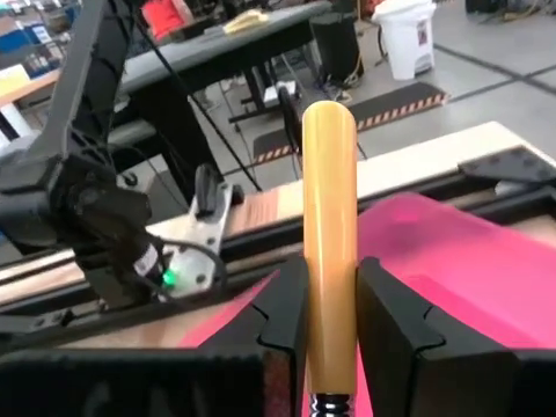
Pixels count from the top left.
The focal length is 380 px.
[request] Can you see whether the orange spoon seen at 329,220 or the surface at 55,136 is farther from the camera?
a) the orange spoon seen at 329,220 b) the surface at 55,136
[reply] b)
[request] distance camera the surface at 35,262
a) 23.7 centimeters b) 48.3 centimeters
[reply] b)
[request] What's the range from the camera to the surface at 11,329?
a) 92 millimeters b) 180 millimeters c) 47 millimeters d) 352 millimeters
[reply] d)
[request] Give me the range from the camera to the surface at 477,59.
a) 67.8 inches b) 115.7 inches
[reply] b)
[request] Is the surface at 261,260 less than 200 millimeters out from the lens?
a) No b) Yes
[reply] a)
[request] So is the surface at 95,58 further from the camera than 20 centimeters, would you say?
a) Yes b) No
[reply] a)
